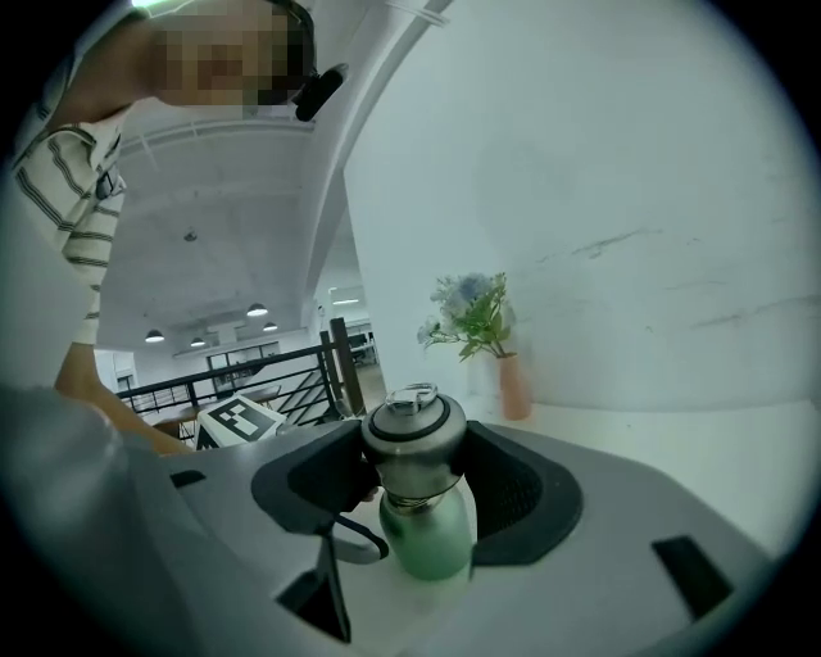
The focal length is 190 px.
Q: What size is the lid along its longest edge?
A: 1.5 inches.
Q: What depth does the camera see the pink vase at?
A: 13.4 inches.
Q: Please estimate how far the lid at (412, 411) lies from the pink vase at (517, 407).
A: 13.9 inches.
